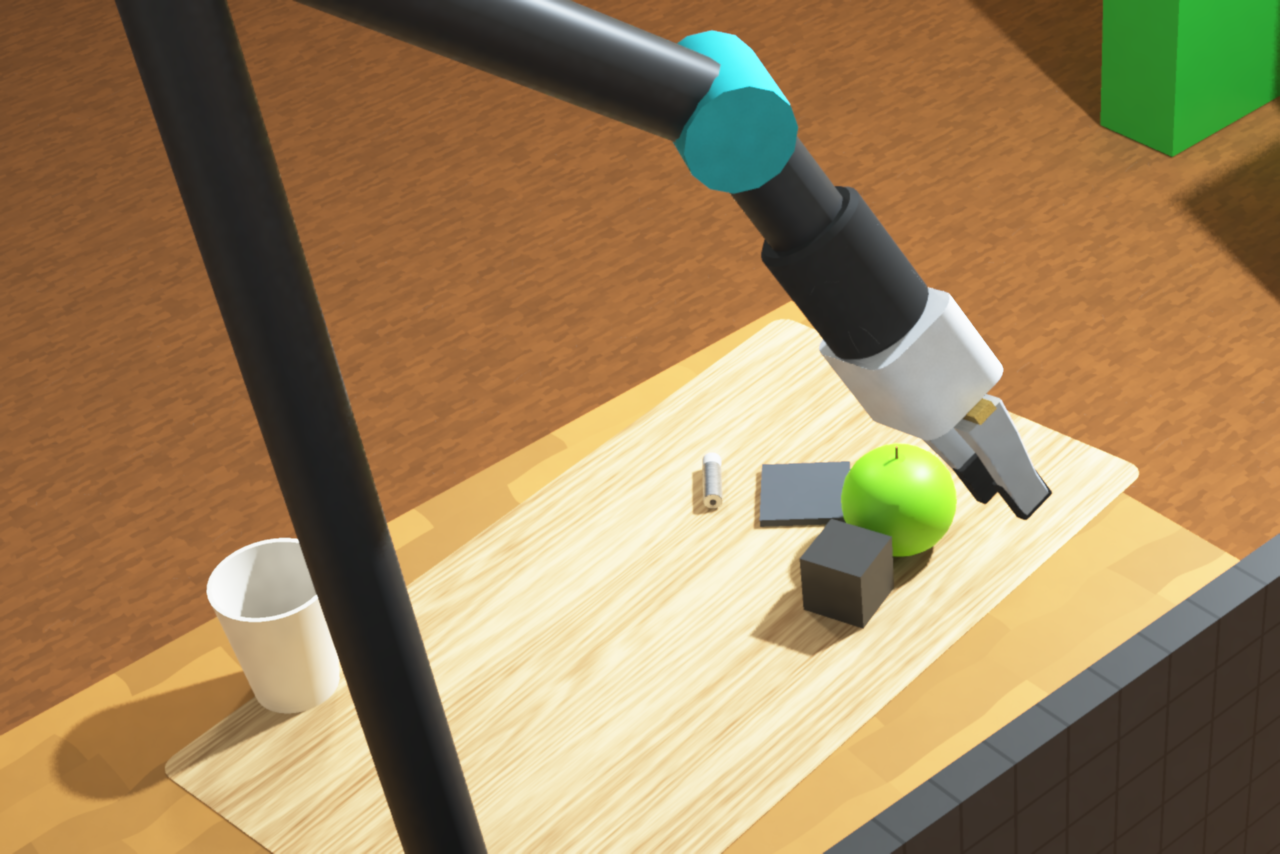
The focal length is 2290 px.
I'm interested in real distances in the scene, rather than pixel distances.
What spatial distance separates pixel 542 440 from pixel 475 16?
844mm

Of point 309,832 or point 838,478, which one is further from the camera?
point 838,478

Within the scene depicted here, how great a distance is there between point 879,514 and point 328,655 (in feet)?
1.274

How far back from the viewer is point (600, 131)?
358.4 centimetres

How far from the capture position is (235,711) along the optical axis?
5.141 ft

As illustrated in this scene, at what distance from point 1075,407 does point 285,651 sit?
5.247 ft

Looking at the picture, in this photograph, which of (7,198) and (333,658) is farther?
(7,198)

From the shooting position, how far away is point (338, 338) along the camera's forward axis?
3.194 m

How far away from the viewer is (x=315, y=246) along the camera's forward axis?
3.395m

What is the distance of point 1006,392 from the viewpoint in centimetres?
293.9

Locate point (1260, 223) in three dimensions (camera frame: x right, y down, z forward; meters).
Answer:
(0.863, -0.283, 3.190)

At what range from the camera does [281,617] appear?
149.4 cm

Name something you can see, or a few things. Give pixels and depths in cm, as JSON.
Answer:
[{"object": "cube", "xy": [847, 573], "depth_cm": 154.6}, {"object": "tile", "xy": [802, 493], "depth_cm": 168.3}]

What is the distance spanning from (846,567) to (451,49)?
2.218 ft

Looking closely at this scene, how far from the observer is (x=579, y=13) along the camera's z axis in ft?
3.257

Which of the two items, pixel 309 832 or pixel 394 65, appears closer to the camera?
pixel 309 832

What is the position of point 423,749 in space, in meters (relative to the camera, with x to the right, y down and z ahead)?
(-0.108, 0.160, 1.141)

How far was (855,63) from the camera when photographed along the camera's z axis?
3.676m
